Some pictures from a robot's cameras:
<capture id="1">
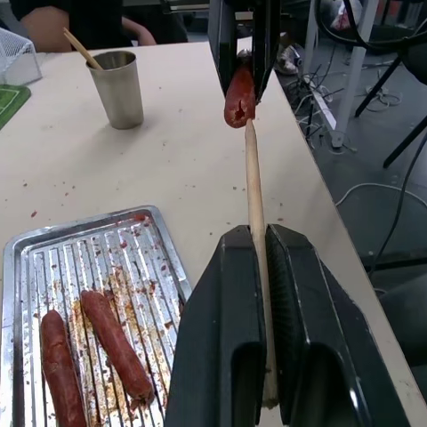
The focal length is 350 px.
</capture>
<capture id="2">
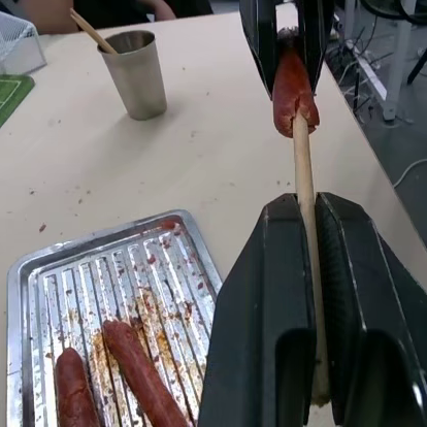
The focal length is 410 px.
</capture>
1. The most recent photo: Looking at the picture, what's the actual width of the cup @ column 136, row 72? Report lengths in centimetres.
5.2
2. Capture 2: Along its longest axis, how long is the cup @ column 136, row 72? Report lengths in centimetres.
10.2
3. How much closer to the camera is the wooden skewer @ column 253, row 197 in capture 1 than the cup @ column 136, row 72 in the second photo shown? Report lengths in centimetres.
34.1
